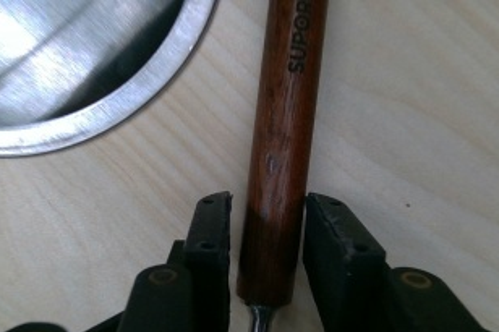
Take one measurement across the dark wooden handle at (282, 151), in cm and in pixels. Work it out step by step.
Actual size ~ 1.5 cm
Edges: (251, 148), (309, 154)
Apparent size = sqrt((309 - 251)**2 + (154 - 148)**2) = 58 px
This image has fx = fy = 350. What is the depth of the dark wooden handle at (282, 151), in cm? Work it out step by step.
Depth = focal length * actual size / apparent size = 350 * 1.5 / 58 = 9.1 cm
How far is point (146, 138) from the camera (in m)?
0.122
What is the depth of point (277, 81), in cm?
8.8
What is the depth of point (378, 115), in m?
0.121
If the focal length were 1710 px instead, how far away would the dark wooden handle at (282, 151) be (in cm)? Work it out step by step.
Depth = focal length * actual size / apparent size = 1710 * 1.5 / 58 = 44.2 cm
